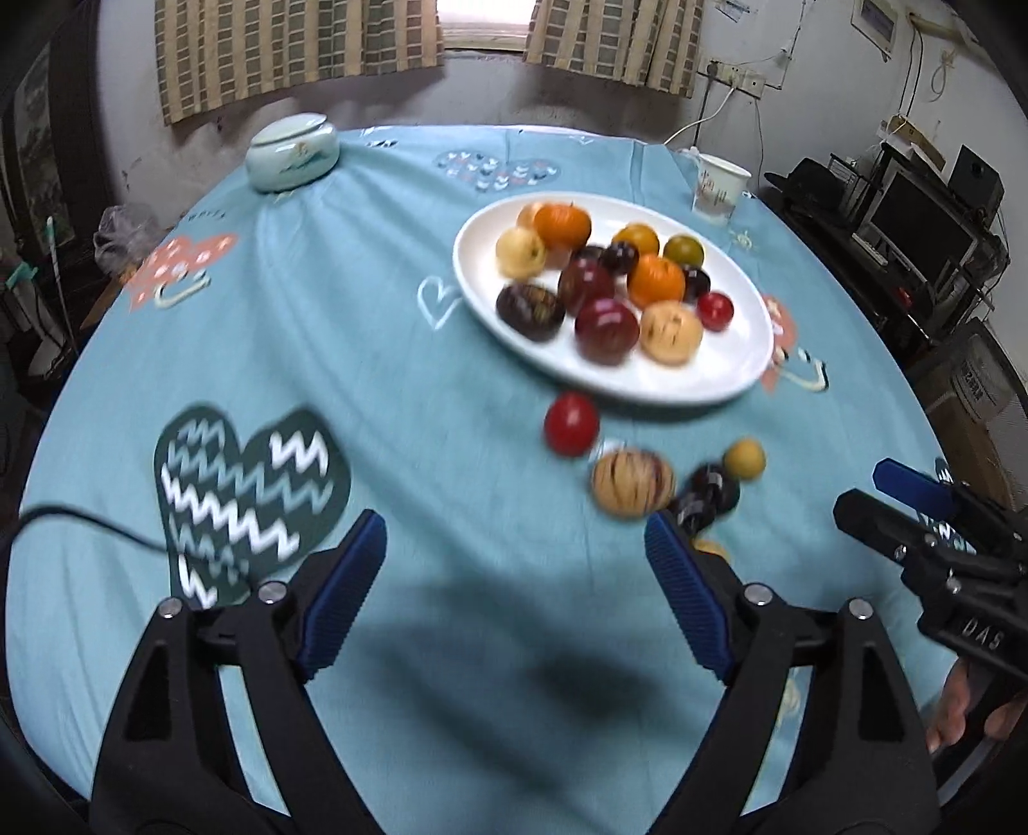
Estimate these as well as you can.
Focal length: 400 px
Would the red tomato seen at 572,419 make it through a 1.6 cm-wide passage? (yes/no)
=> No
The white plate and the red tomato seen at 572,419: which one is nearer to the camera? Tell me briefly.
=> It looks like the red tomato is nearer.
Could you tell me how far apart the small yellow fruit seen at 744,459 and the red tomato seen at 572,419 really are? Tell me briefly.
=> About 10.9 cm, straight-line.
